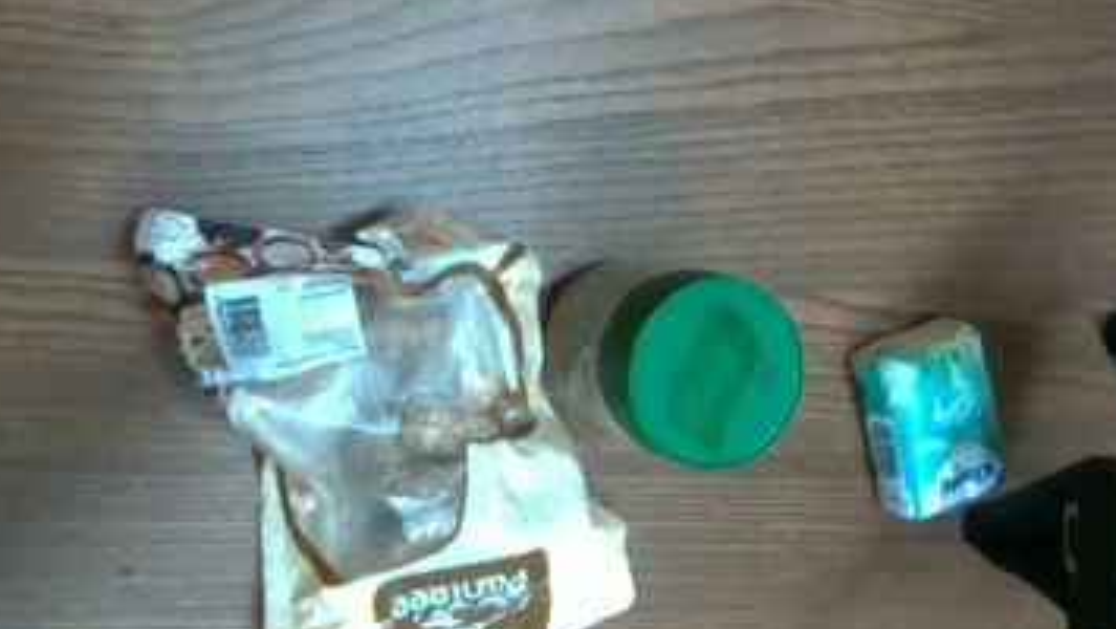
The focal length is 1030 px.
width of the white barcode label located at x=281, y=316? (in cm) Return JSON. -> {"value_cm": 3.3}
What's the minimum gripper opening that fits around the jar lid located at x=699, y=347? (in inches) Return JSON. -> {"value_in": 2.8}
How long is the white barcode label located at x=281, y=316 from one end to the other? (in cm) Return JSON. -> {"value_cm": 4.8}
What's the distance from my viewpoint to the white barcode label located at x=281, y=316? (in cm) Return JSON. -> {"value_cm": 34.6}
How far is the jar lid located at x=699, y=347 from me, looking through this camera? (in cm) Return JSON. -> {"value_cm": 34.1}
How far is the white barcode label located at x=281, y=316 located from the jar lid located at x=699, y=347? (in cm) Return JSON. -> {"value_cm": 14.1}
